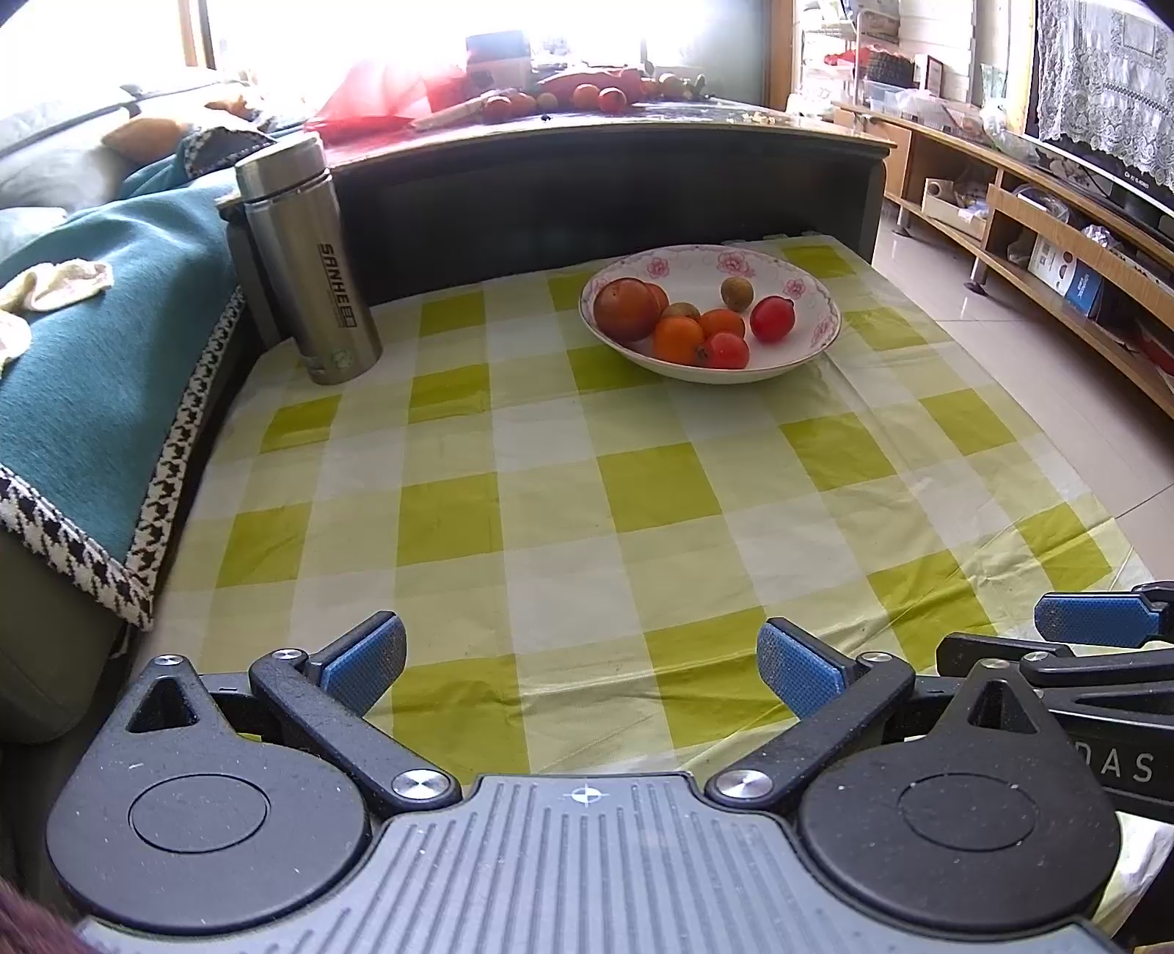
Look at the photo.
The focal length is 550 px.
Operator: Who is nearer to the camera, the plate or the small brown round fruit near (625, 310)?
Options: the plate | the small brown round fruit
Robot: the small brown round fruit
Operator: Does the small brown round fruit near (625, 310) stretch wider than 3 cm?
Options: Yes | No
Robot: Yes
Operator: What's the straight distance from the plate near (690, 273) over to the teal blanket near (144, 376)?
Options: 40.5 cm | 64.7 cm
Robot: 40.5 cm
